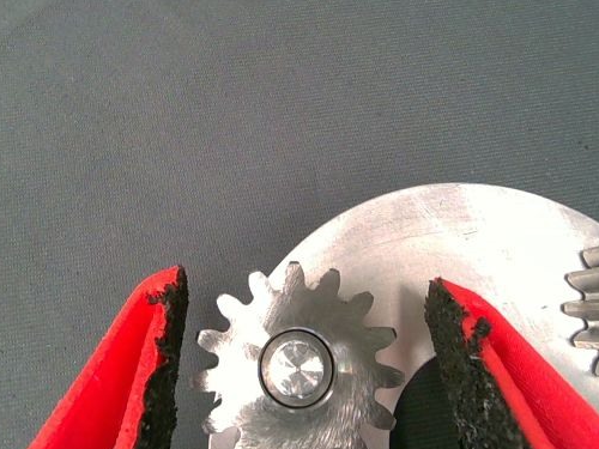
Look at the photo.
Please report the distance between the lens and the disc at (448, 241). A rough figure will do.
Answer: 5 inches
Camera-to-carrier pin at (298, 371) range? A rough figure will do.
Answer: 3 inches
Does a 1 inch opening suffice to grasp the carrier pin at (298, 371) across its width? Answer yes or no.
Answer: yes
